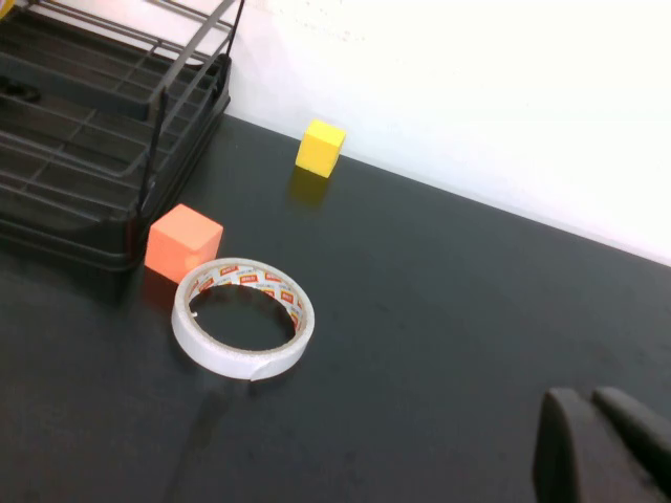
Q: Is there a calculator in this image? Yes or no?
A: No.
